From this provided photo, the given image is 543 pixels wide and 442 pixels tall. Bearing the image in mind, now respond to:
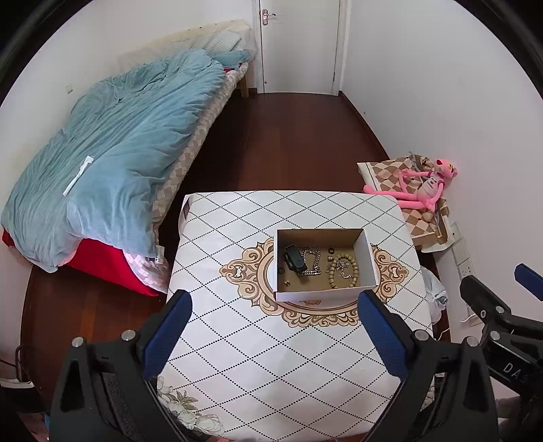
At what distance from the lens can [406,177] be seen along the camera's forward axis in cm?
84.2

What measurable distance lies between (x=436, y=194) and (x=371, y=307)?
0.86m

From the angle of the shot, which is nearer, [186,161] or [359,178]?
[186,161]

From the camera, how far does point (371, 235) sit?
46.1 centimetres

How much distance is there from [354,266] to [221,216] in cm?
32.9

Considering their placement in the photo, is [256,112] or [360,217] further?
[256,112]

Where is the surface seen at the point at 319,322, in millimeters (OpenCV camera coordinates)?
(87, 171, 360)

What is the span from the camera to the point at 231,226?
18.96 inches

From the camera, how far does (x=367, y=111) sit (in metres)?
1.44

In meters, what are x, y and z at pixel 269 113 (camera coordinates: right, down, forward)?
(-0.039, -1.088, 1.711)

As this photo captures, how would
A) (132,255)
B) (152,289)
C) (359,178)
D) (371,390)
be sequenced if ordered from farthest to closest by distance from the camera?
(359,178), (152,289), (132,255), (371,390)

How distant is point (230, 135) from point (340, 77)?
4.959 ft

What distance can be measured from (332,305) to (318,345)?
0.274 ft

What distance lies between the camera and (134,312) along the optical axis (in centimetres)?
78.0

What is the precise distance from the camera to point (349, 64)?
153.5 centimetres

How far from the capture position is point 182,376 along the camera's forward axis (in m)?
0.30

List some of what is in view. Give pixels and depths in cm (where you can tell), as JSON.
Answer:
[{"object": "pink plush toy", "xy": [424, 187], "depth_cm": 73.4}, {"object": "silver chain", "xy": [315, 268]}, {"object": "beaded bracelet", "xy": [353, 270]}, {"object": "blue duvet", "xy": [112, 150], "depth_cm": 42.2}, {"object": "shut door", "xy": [299, 44]}, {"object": "small open cardboard box", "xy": [368, 258], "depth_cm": 36.1}]

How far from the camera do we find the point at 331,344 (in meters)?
0.33
